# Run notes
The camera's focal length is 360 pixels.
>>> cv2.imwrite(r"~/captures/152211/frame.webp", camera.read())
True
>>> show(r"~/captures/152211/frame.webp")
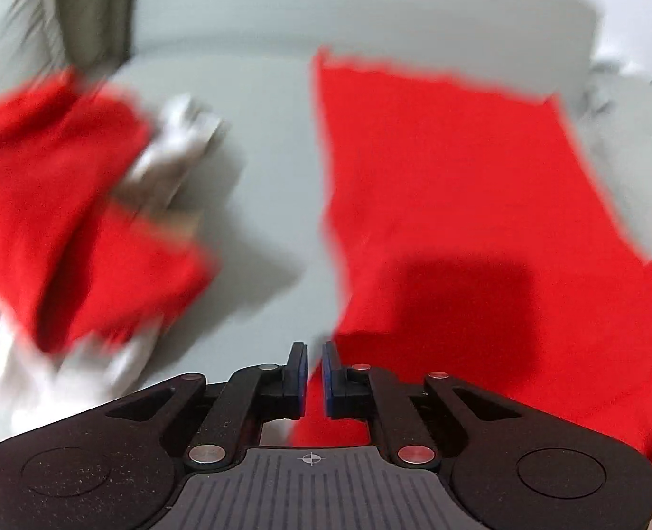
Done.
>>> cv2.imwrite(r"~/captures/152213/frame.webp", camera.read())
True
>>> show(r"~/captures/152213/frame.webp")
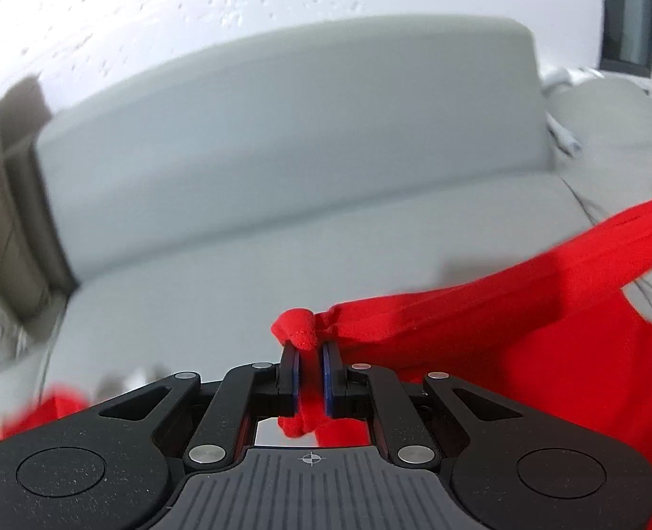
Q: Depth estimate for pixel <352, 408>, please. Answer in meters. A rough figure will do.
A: 0.10 m
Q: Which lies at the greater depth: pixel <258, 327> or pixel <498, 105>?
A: pixel <498, 105>
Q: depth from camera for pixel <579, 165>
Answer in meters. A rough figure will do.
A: 0.45 m
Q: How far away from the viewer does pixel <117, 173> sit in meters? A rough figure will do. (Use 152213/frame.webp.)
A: 0.46 m
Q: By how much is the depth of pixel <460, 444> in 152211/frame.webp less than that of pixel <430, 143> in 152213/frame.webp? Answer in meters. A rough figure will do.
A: 0.42 m
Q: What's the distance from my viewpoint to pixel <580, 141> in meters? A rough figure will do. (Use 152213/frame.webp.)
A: 0.46 m
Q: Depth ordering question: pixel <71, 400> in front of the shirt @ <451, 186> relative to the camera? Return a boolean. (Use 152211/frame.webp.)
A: true
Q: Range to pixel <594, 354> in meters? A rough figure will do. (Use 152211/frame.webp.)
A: 0.21 m
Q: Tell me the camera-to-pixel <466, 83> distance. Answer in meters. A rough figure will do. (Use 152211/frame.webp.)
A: 0.49 m
